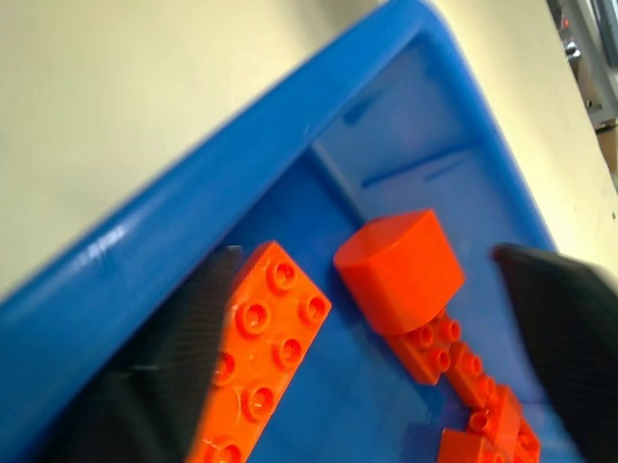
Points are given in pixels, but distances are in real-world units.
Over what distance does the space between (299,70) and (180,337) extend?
53 mm

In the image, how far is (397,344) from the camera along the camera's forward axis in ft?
0.519

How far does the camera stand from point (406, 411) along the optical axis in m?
0.167

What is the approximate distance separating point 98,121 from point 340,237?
0.093 meters

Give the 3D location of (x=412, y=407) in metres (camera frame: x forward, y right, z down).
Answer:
(0.171, 0.048, 0.079)

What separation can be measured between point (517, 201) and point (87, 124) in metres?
0.135

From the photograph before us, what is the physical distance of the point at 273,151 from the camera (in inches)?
2.65

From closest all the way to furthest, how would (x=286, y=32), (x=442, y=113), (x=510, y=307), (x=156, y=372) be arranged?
(x=156, y=372) < (x=510, y=307) < (x=442, y=113) < (x=286, y=32)

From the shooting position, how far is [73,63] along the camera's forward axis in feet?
0.346

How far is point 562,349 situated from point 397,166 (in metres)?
0.083

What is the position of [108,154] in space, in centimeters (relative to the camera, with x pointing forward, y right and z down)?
(10.6, -5.5, -2.1)

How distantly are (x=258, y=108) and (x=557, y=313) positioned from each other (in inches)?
2.62

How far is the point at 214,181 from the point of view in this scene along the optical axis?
60 millimetres

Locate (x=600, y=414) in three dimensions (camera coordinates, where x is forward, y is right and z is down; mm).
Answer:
(62, 47, 30)

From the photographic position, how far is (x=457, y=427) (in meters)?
0.182

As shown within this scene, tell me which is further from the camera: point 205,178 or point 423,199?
point 423,199

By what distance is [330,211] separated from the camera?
15.4 centimetres

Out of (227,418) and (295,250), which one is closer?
(227,418)

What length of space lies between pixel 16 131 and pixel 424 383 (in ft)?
0.561

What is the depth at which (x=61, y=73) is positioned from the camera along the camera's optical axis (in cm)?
10.3

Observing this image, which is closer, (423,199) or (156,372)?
(156,372)

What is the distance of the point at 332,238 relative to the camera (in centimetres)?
15.2

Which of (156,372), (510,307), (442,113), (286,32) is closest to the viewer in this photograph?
(156,372)
